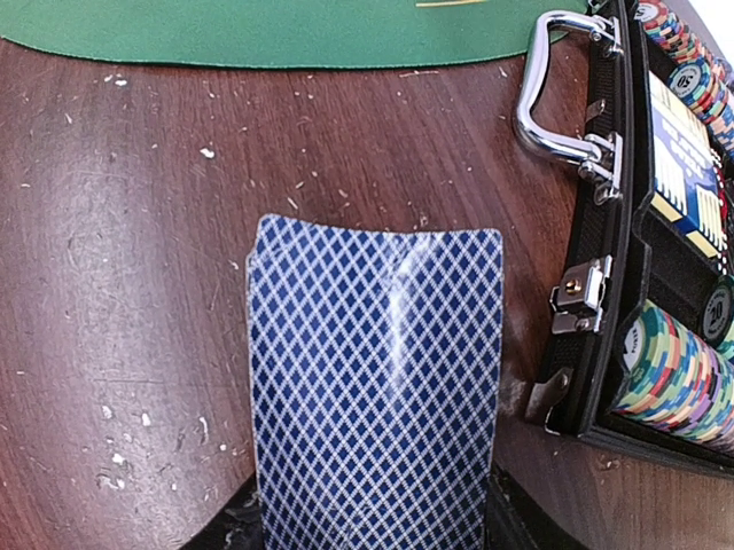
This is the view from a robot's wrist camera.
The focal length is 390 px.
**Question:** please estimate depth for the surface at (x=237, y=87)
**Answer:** About 4.9 in

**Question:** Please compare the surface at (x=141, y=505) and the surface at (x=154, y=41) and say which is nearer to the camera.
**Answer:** The surface at (x=141, y=505)

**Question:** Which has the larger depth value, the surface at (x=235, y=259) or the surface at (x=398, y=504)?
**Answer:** The surface at (x=235, y=259)

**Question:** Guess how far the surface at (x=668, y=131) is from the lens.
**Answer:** About 5.7 in

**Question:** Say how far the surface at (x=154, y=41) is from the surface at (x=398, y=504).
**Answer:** About 6.8 in

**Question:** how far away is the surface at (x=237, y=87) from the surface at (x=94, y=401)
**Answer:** About 4.6 in

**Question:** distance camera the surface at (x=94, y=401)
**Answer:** About 3.7 in

